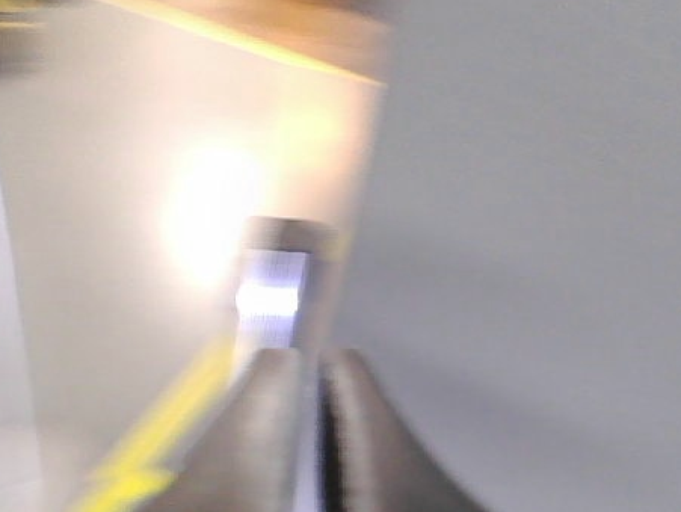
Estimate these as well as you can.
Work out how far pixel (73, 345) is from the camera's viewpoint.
164.8cm.

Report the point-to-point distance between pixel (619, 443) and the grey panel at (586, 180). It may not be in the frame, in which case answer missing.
12.8cm.

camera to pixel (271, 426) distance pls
9.3cm.

